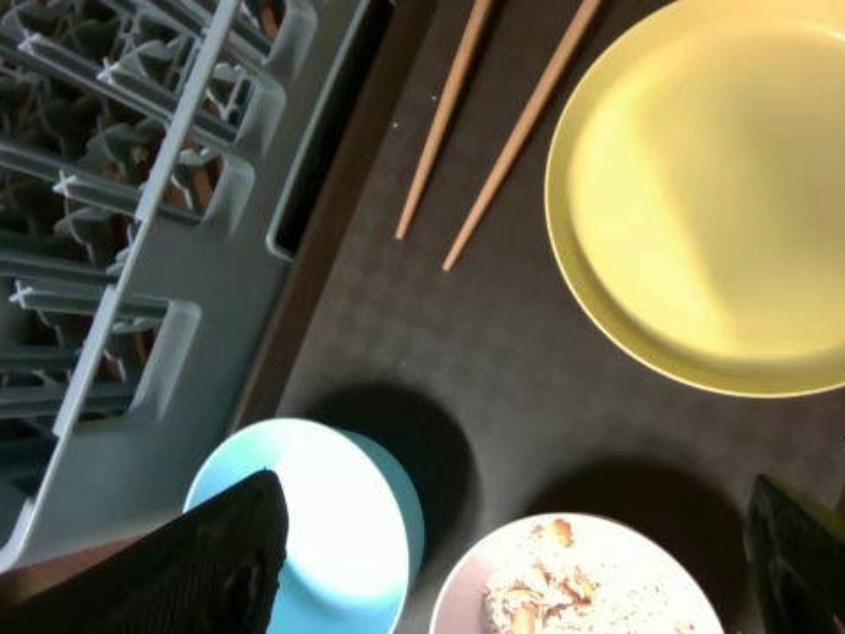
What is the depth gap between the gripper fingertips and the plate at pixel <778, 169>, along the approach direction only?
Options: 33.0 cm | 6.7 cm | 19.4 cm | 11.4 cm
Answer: 19.4 cm
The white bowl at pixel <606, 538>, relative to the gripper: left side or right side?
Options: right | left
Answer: right
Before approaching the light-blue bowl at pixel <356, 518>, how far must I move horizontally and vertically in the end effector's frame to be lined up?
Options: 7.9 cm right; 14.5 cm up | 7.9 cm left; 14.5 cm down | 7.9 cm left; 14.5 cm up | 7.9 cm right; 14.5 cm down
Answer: 7.9 cm left; 14.5 cm down
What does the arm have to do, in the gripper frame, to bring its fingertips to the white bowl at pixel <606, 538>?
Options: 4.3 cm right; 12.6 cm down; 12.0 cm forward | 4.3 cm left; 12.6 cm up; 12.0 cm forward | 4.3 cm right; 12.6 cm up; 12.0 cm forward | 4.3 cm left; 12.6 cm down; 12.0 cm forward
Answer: 4.3 cm right; 12.6 cm down; 12.0 cm forward
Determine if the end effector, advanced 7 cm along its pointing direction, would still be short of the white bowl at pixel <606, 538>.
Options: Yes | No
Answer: Yes
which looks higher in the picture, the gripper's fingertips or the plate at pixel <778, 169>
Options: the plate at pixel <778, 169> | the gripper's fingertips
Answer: the plate at pixel <778, 169>
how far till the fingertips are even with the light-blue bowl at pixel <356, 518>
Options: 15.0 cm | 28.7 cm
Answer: 15.0 cm
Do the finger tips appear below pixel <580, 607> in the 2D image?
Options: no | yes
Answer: no
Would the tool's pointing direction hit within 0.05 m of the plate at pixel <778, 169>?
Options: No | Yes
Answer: No
